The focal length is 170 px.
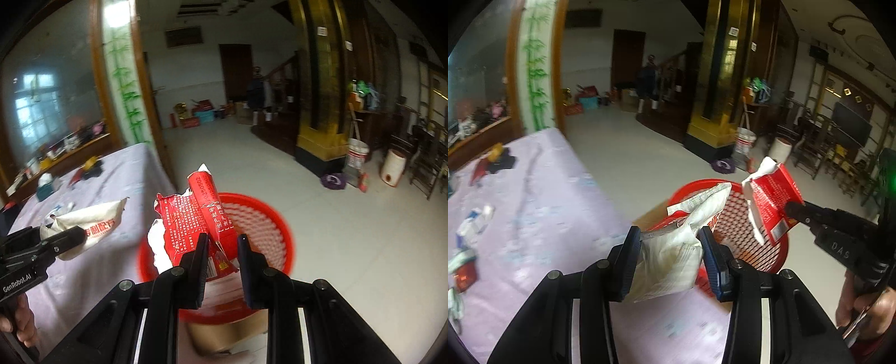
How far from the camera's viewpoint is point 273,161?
6.577 feet

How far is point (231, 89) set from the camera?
4033 mm

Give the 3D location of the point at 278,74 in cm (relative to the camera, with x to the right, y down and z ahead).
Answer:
(99.4, -206.5, 231.5)

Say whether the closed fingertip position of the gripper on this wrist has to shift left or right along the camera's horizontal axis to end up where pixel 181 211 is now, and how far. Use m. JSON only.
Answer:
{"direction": "left", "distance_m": 0.033}

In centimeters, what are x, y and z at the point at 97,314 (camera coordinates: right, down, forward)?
(-4.8, 4.8, 4.2)

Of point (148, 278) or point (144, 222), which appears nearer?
point (148, 278)

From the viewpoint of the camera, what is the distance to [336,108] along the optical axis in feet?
3.98

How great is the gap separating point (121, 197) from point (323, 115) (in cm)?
172.0

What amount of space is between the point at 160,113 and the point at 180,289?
4513 millimetres

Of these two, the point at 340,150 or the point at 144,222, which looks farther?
the point at 340,150

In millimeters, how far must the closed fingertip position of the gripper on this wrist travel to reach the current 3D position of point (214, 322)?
91

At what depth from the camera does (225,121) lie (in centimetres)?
371.3

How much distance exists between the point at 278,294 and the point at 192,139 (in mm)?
3152

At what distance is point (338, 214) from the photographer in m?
1.20

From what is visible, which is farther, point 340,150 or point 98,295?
point 340,150

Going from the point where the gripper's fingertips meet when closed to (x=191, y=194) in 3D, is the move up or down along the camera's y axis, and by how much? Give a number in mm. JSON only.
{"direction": "up", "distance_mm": 35}

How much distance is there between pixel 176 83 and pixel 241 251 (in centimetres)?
454.5

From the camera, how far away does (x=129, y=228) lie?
0.949ft

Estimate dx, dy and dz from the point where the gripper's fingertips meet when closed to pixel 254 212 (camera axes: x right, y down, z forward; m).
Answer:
(0.053, -0.006, 0.149)

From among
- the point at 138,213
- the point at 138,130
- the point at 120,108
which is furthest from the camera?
the point at 138,130

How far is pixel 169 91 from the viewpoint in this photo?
11.704 ft

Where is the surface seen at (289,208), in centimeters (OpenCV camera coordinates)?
(56.5, 12.3, 134.9)

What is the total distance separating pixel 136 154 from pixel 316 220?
1.29 metres

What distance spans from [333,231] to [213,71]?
4.42 meters

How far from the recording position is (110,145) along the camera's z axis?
0.88 metres

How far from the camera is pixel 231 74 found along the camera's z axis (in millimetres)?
3800

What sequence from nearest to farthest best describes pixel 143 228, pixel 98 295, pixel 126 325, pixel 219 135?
pixel 126 325
pixel 98 295
pixel 143 228
pixel 219 135
